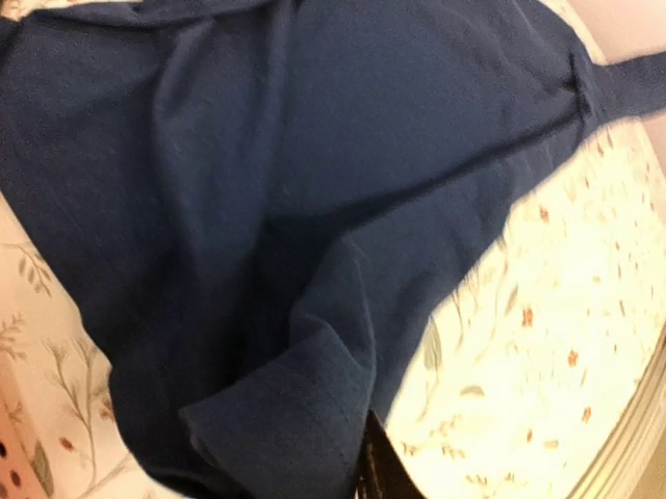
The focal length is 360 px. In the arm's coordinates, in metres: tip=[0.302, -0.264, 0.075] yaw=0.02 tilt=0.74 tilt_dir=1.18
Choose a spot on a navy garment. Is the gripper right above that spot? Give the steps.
Navy garment: pixel (255, 184)
Spot straight below the gripper: (279, 383)
Offset right in the image: about -0.014 m
Offset up in the image: about 0.098 m
Image right, in the arm's axes = (cos(yaw), sin(yaw)) = (cos(0.02), sin(0.02)) = (1.000, 0.020)
Image up, in the arm's axes = (-sin(yaw), cos(yaw)) = (-0.020, 1.000)
Move = offset right * image right + offset up * image up = -0.014 * (1.000, 0.020) + 0.098 * (-0.020, 1.000) = (-0.016, 0.098) m
Goal = tip + move = (0.302, -0.264) + (-0.016, 0.098) = (0.286, -0.166) m
Length of the move = sqrt((-0.016)^2 + 0.098^2) = 0.099 m
Lined up (within 0.02 m)? 0.099 >= 0.02, so no
